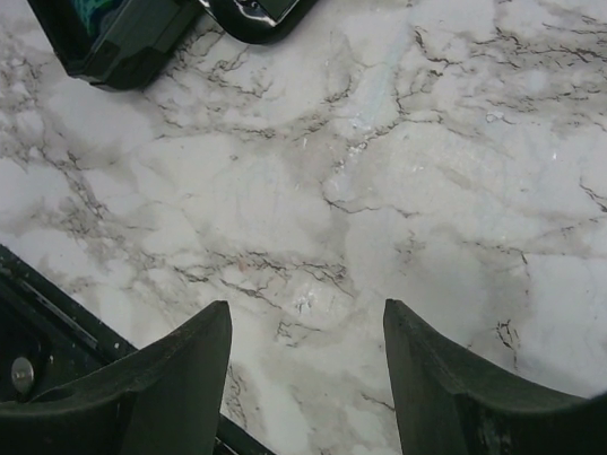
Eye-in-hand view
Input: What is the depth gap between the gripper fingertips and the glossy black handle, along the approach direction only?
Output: 18.1 cm
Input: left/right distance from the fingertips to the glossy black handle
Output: 2.8 cm left
